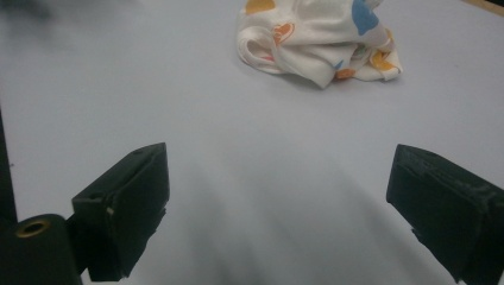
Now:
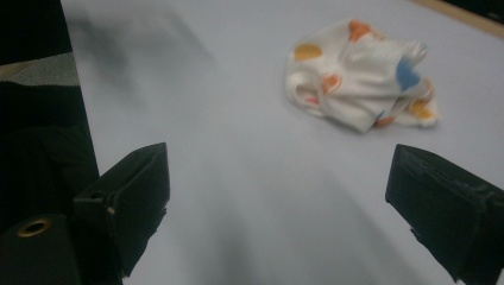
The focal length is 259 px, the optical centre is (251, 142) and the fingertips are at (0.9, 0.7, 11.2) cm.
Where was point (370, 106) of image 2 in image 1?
[327, 55]
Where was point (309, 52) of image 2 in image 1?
[261, 4]
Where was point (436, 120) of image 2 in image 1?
[398, 72]
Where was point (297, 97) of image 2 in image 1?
[250, 55]
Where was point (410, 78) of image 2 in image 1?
[368, 19]
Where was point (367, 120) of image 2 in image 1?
[326, 73]
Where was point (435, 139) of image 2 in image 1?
[399, 94]
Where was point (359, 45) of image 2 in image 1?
out of view
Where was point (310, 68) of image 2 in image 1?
[263, 20]
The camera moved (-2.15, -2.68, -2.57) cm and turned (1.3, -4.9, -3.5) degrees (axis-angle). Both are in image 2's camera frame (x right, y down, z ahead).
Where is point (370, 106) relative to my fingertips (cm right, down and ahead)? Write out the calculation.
In image 1: (327, 55)
Lens distortion: small
Corrected for the turn = (327, 55) rotated by (-1.3, 4.9, 3.5) degrees = (356, 65)
Shift in y = 65 - 106 = -41 px
Pixels from centre = 65 - 142 = -77 px
Depth = (focal length * move down - pixels from centre * move ahead) / shift = (259 * (-2.68) - (-77) * (-2.57)) / (-41) = (-694.12 - 197.89) / (-41) = -892.01 / (-41) = 21.8 cm
Right of the camera = (x - centre x) * depth / focal length = (370 - 251) * 21.8 / 259 = 10.0 cm
Down from the camera = (y - centre y) * depth / focal length = (106 - 142) * 21.8 / 259 = -3.0 cm
Offset = (right, down, depth) - fingertips = (10.0, -3.0, 21.8) - (0.9, 0.7, 11.2) = (9.1, -3.7, 10.6) cm
Between the fingers? no
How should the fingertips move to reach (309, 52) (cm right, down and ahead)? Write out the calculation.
In image 1: (261, 4)
Lens distortion: small
Corrected for the turn = (261, 4) rotated by (-1.3, 4.9, 3.5) degrees = (291, 12)
Shift in y = 12 - 52 = -40 px
Pixels from centre = 12 - 142 = -130 px
Depth = (focal length * move down - pixels from centre * move ahead) / shift = (259 * (-2.68) - (-130) * (-2.57)) / (-40) = (-694.12 - 334.1) / (-40) = -1028.22 / (-40) = 25.7 cm
Right of the camera = (x - centre x) * depth / focal length = (309 - 251) * 25.7 / 259 = 5.8 cm
Down from the camera = (y - centre y) * depth / focal length = (52 - 142) * 25.7 / 259 = -8.9 cm
Offset = (right, down, depth) - fingertips = (5.8, -8.9, 25.7) - (0.9, 0.7, 11.2) = (4.9, -9.6, 14.5) cm
Between the fingers? no
